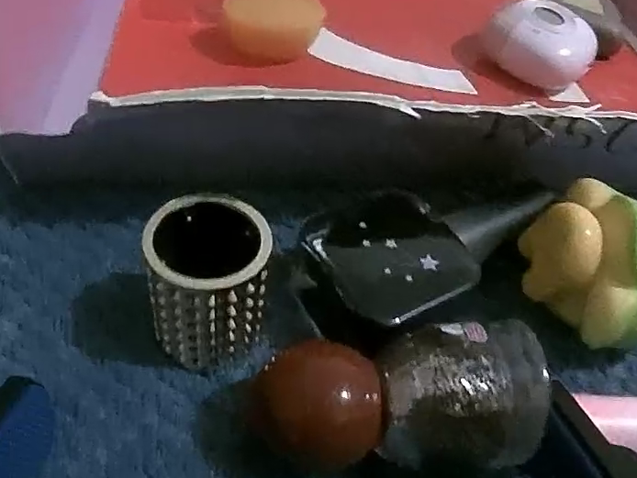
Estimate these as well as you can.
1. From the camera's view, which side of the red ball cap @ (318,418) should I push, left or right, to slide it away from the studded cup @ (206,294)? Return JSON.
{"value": "left"}
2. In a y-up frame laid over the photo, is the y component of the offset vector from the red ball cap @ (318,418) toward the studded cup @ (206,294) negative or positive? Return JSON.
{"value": "positive"}
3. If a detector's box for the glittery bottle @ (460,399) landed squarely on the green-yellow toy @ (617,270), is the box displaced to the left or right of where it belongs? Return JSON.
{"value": "right"}
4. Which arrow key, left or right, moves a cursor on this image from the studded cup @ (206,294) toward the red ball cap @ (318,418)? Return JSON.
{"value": "right"}
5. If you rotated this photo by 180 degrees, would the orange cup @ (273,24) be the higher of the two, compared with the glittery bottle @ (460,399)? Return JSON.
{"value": "no"}
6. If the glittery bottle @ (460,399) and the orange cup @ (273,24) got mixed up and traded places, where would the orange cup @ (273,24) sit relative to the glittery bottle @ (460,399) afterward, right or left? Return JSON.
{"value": "right"}
